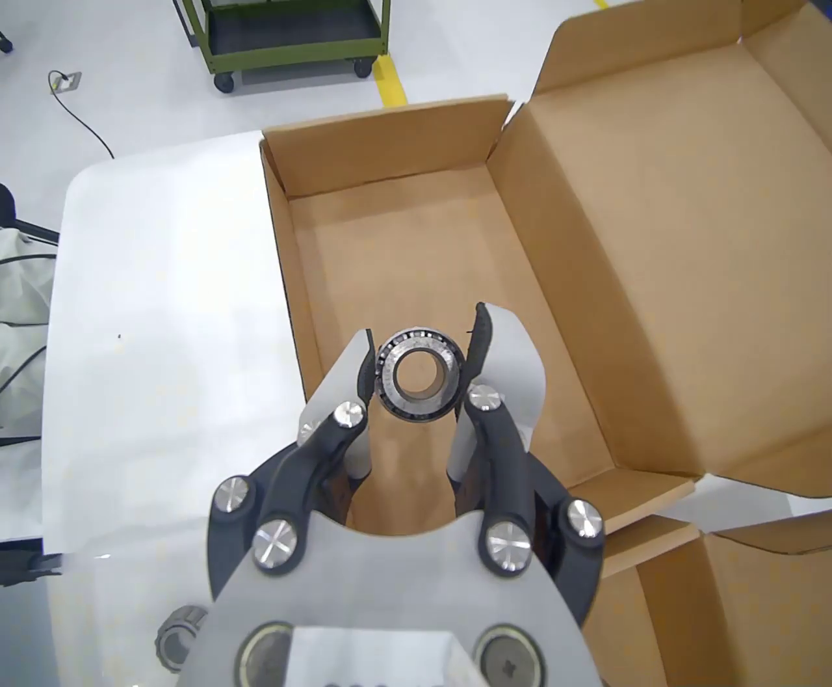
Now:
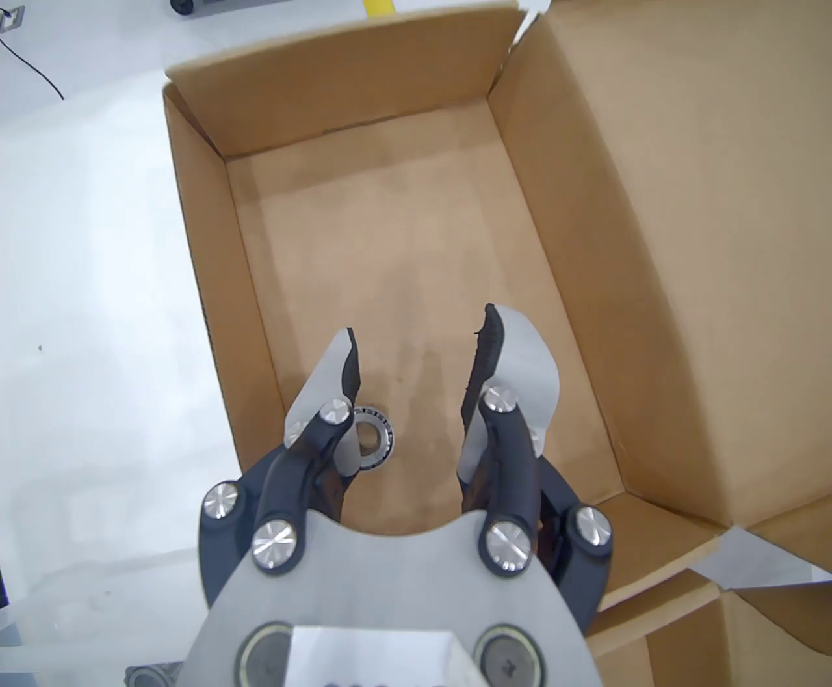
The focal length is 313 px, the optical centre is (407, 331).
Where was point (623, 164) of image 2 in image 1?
[586, 202]
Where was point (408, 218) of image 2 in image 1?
[427, 245]
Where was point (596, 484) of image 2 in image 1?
[589, 461]
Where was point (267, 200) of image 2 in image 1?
[320, 228]
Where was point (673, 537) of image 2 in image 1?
[653, 485]
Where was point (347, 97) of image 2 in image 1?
[384, 158]
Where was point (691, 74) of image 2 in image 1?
[633, 140]
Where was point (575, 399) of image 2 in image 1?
[565, 387]
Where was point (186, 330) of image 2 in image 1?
[248, 324]
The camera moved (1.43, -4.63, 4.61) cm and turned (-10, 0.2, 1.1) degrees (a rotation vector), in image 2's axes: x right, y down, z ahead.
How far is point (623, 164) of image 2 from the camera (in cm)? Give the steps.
In image 1: (586, 202)
Lens distortion: too large to triangulate
Depth by eye ≈ 15.5 cm
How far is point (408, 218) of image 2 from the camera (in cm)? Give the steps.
In image 1: (427, 245)
Lens distortion: small
Without the rotation = (427, 245) rotated by (10, -0.2, -1.1) degrees = (425, 182)
Parallax in y = 182 - 218 = -36 px
Pixels from centre = 182 - 331 = -149 px
Depth = (focal length × move down - pixels from centre × move ahead) / parallax = (313 × (-4.63) - (-149) × 4.61) / (-36) = (-1449.19 - (-686.89)) / (-36) = -762.3 / (-36) = 21.2 cm
